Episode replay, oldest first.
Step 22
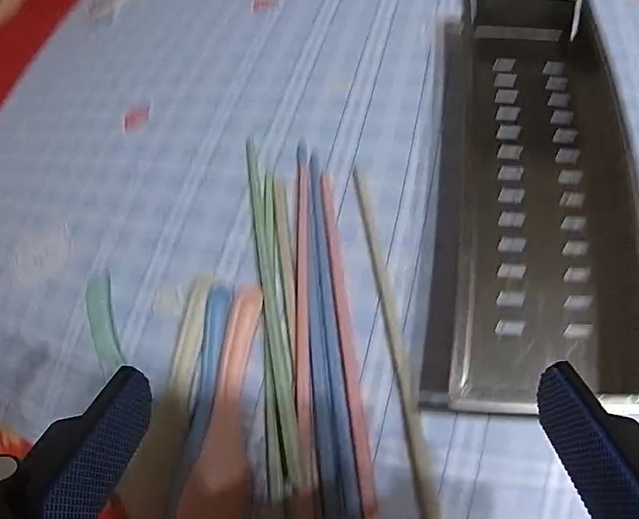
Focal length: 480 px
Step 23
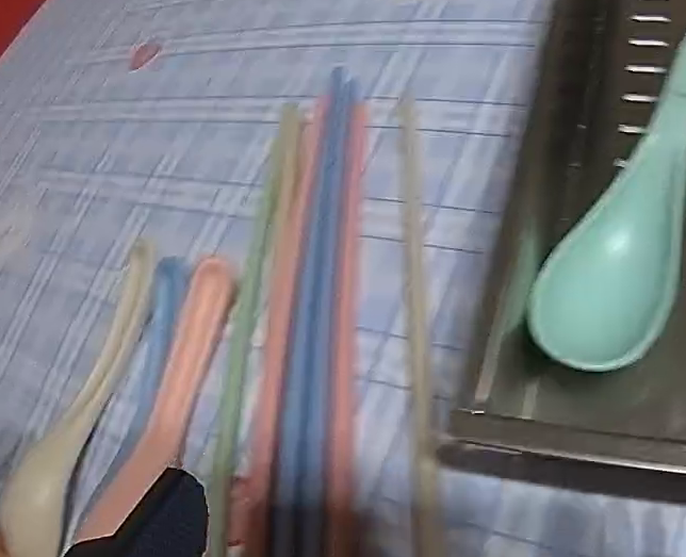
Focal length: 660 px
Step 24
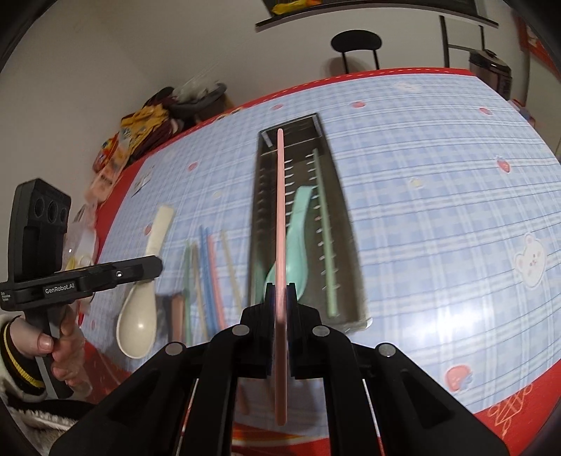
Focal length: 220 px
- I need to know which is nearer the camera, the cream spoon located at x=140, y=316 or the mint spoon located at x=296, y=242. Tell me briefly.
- The cream spoon is closer.
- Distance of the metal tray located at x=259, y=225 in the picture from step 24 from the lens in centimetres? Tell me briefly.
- Somewhere near 21.7 centimetres.
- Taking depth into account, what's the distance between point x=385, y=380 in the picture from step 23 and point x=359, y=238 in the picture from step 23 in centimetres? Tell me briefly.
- The distance is about 5.6 centimetres.
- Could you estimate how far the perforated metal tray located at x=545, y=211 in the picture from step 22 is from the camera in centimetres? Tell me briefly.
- About 25.3 centimetres.
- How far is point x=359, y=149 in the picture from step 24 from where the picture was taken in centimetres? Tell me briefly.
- The camera is 26.6 centimetres from point x=359, y=149 in the picture from step 24.
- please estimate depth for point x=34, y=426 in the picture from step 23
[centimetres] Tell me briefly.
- Approximately 26.4 centimetres.
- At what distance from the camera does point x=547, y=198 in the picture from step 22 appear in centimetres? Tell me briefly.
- It's roughly 25.6 centimetres from the lens.
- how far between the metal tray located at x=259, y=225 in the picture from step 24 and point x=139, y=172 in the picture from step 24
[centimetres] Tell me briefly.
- Roughly 60.8 centimetres in a straight line.
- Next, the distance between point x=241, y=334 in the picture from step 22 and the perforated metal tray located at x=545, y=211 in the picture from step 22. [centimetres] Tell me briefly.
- Straight line: 18.5 centimetres.
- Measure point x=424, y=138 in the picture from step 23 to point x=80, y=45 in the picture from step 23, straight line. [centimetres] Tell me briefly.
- I get 32.1 centimetres.
